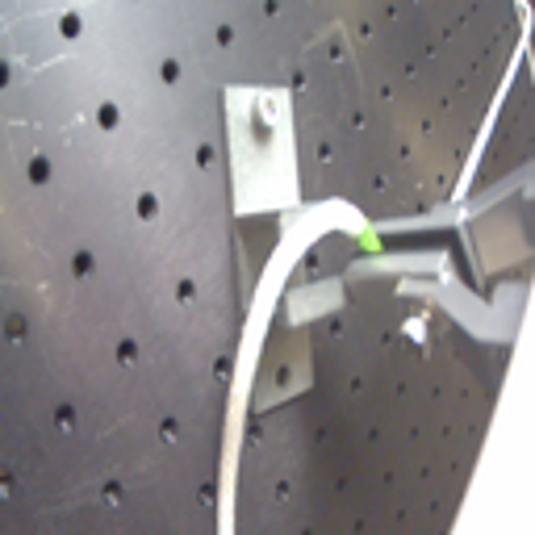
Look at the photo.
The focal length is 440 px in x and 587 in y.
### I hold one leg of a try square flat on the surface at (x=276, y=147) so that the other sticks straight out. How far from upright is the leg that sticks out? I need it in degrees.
1

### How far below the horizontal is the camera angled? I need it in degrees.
54

